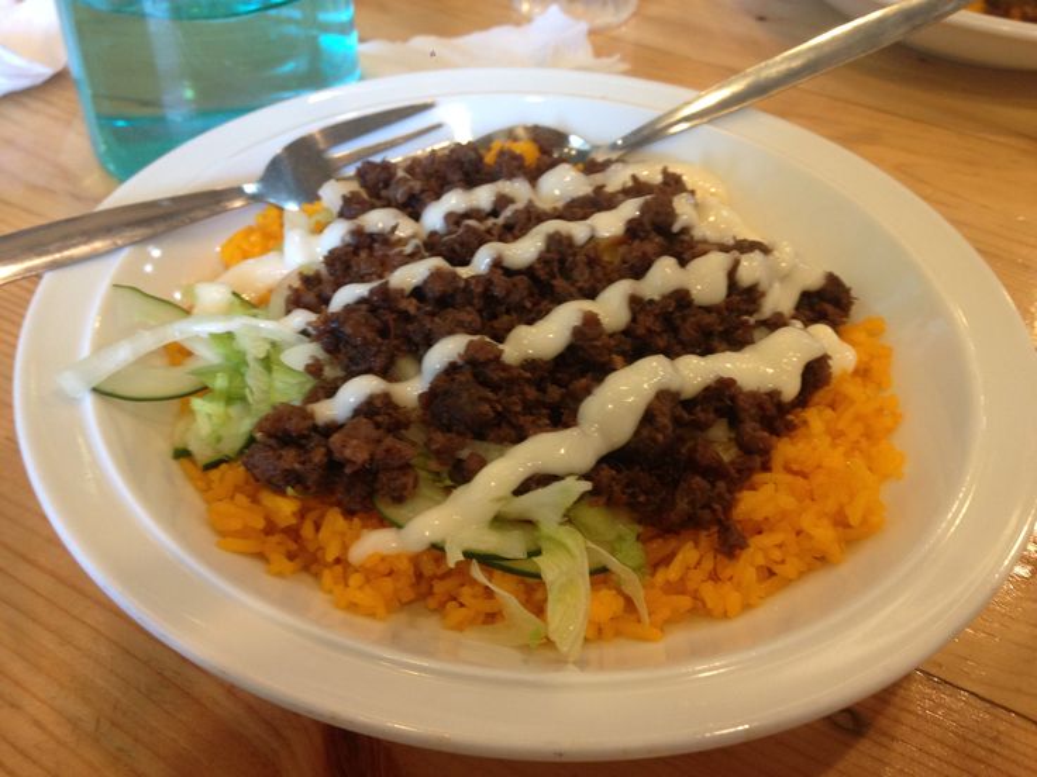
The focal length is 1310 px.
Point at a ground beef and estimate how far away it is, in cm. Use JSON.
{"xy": [531, 390], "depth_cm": 32.6}
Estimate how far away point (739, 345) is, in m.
0.349
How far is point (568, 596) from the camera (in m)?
0.297
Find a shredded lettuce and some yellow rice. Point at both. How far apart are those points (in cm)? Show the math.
Shredded lettuce: pixel (565, 586), depth ≈ 29.9 cm
Yellow rice: pixel (679, 566), depth ≈ 31.4 cm
Difference in the image plane ≈ 2.8 cm
Depth difference = 31.4 - 29.9 = 1.5 cm
Distance = √(difference in the image plane² + depth difference²) = √(2.8² + 1.5²) = 3.2 cm
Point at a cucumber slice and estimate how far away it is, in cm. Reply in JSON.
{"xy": [148, 366], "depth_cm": 34.5}
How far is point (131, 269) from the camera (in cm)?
36.2
